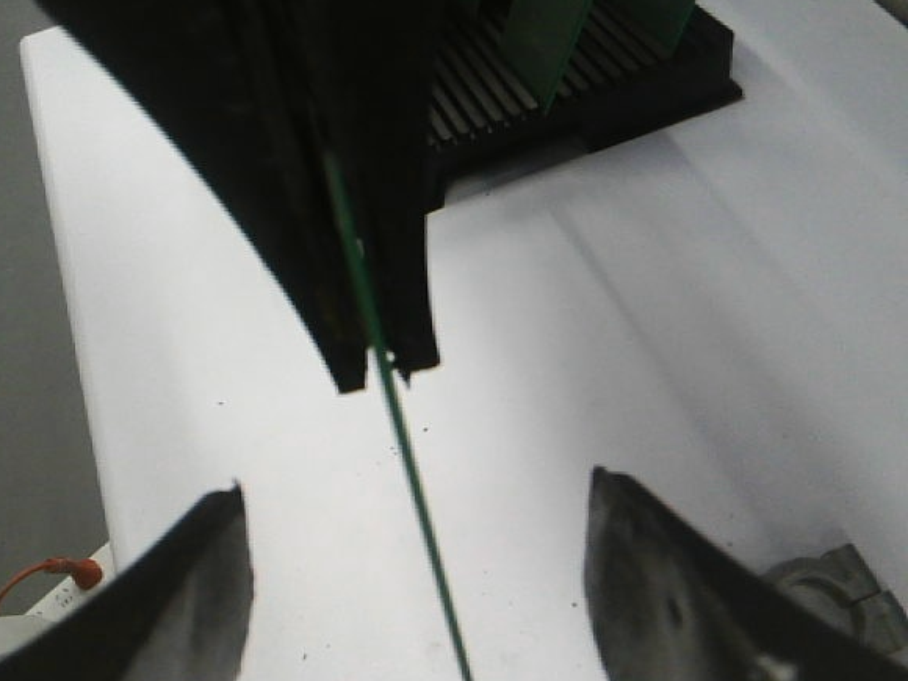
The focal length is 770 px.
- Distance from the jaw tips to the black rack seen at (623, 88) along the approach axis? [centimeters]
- roughly 31 cm
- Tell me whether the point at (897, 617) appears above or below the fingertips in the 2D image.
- below
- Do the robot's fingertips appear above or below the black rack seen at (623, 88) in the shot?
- below
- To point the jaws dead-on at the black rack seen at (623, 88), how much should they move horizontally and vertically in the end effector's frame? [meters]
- 0.11 m right, 0.05 m up
